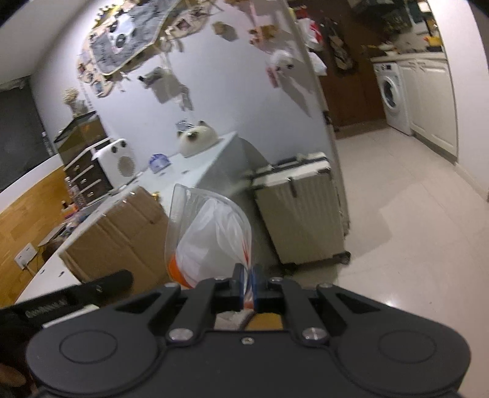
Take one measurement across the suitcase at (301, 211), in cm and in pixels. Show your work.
True size: about 34.2 cm
Endpoints: (263, 222), (338, 201)
Size in the image = sqrt((338 - 263)^2 + (222 - 201)^2) = 78 px
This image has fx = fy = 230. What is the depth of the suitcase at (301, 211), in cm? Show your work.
Distance from the camera = focal length * true size / size in the image = 230 * 34.2 / 78 = 100.8 cm
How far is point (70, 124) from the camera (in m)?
0.907
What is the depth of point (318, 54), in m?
2.254
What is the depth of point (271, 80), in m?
0.876
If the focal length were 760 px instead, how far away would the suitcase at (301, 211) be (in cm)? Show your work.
Distance from the camera = focal length * true size / size in the image = 760 * 34.2 / 78 = 333.2 cm
